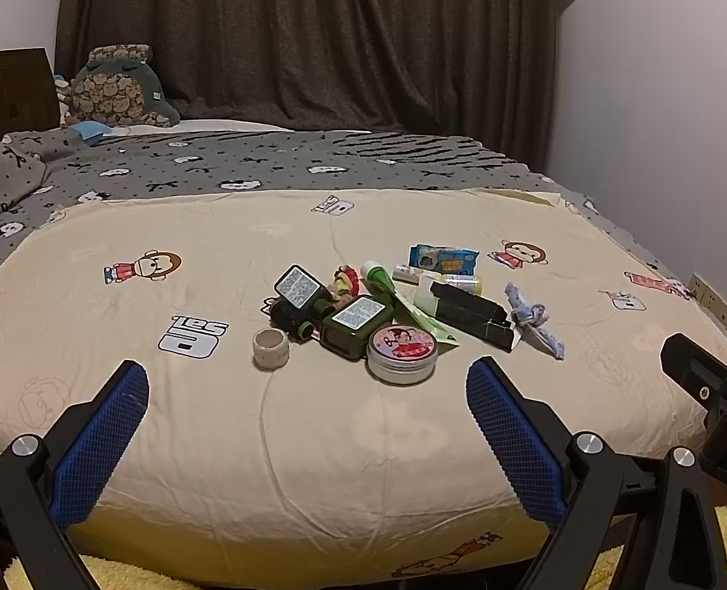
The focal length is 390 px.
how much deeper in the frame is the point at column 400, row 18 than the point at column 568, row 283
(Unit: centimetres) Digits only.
90.4

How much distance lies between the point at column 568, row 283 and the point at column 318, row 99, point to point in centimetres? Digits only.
139.6

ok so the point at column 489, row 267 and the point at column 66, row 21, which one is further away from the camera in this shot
point at column 66, row 21

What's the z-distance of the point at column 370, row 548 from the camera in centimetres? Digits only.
28.9

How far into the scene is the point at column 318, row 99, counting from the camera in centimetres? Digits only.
153.9

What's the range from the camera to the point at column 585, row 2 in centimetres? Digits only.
128.8

